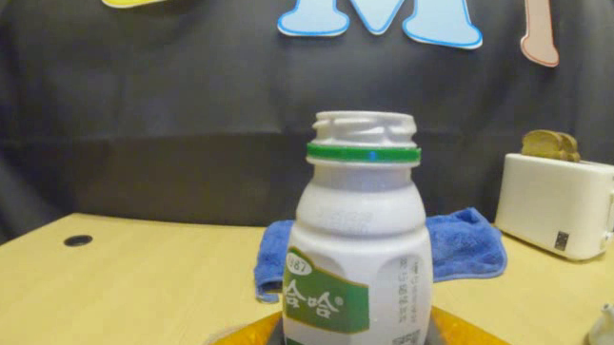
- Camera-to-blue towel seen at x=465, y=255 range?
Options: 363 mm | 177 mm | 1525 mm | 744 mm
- 363 mm
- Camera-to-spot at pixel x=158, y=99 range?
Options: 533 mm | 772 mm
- 533 mm
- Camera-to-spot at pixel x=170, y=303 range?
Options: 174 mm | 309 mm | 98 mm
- 309 mm
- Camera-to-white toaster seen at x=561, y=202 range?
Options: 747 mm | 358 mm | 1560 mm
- 358 mm
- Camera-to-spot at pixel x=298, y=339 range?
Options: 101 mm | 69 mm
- 101 mm
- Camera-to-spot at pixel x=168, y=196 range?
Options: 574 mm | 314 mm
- 574 mm
